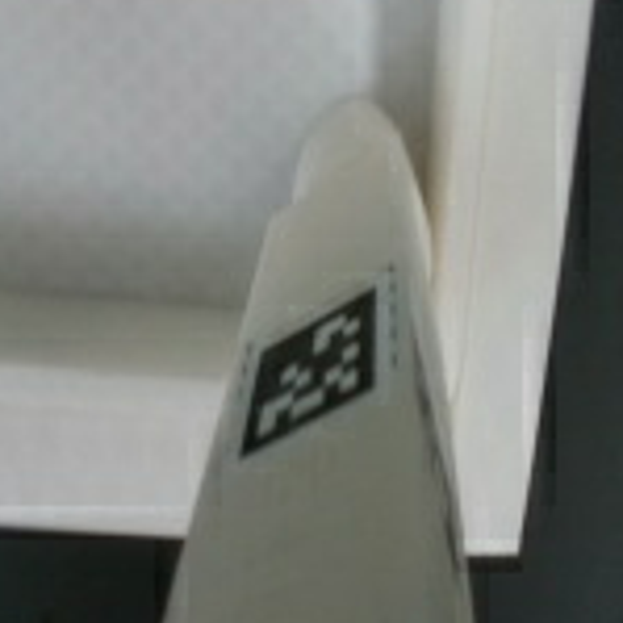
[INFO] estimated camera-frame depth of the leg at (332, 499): 3.2 inches
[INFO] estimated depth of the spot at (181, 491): 6.9 inches
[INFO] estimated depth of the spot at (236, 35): 6.9 inches
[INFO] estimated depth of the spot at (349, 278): 4.6 inches
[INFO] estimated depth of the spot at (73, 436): 6.8 inches
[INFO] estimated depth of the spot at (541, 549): 8.5 inches
